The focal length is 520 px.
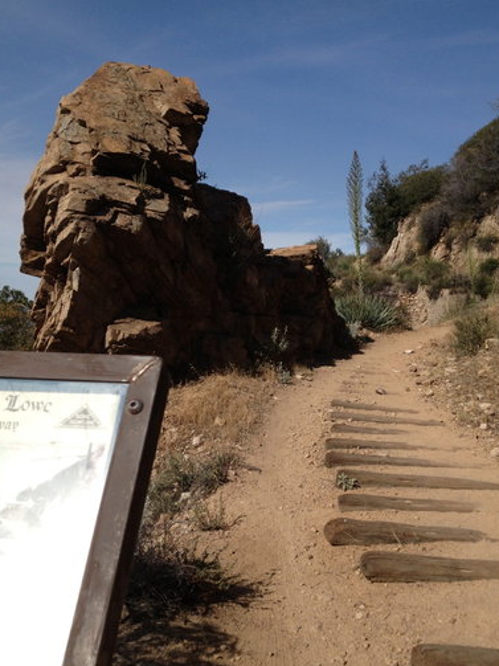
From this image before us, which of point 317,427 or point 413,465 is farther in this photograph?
point 317,427

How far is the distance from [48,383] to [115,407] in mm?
300

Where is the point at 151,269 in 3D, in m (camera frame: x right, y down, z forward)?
(-1.56, -1.01, 8.42)

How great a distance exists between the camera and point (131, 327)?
7.95 meters

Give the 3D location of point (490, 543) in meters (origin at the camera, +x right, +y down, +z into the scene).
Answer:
(2.00, 1.75, 4.23)

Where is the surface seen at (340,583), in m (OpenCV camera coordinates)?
(0.68, 1.86, 3.79)

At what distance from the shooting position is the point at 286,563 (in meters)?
4.08

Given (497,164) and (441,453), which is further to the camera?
(497,164)

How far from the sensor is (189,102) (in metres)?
9.75

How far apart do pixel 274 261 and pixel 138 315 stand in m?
4.28

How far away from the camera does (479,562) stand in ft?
12.6

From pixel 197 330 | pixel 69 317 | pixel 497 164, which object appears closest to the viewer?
pixel 69 317

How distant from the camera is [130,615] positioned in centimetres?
311

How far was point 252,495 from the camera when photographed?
208 inches

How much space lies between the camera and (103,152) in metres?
8.25

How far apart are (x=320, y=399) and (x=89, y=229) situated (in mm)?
4352

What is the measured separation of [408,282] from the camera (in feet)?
66.7

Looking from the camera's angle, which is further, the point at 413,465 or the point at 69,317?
the point at 69,317

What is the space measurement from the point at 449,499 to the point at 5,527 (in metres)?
4.46

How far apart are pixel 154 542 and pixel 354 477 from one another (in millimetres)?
2168

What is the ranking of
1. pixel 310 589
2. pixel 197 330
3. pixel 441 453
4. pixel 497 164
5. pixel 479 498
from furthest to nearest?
pixel 497 164, pixel 197 330, pixel 441 453, pixel 479 498, pixel 310 589

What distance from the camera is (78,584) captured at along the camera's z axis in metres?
1.50

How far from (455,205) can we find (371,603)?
21.2 meters
